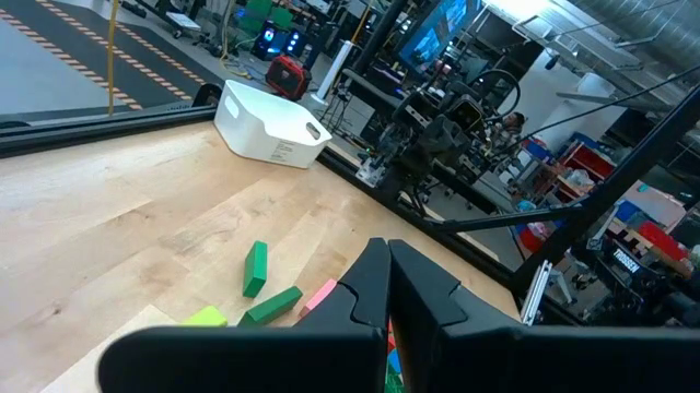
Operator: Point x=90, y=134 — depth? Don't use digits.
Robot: forty-two centimetres
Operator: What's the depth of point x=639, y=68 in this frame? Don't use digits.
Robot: four hundred two centimetres
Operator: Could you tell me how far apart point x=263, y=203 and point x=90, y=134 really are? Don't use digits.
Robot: twenty-three centimetres
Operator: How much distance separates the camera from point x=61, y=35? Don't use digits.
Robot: two hundred fifty-three centimetres
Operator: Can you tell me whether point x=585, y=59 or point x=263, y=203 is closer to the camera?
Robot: point x=263, y=203
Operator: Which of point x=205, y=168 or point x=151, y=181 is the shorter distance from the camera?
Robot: point x=151, y=181
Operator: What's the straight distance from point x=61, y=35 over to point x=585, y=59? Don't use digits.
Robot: five hundred twenty-one centimetres
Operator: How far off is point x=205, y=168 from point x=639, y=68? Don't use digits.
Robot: five hundred sixteen centimetres
